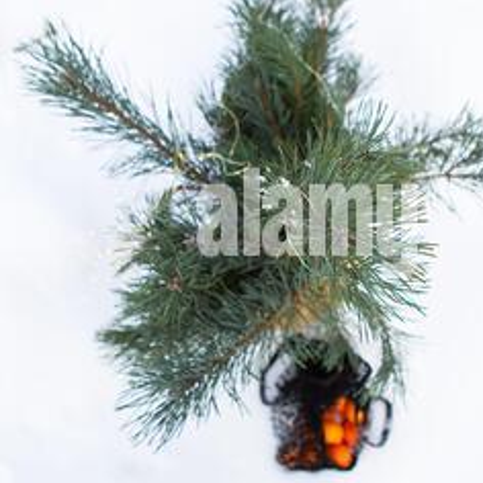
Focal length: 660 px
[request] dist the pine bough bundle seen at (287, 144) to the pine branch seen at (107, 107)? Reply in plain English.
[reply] Somewhere around 310 millimetres.
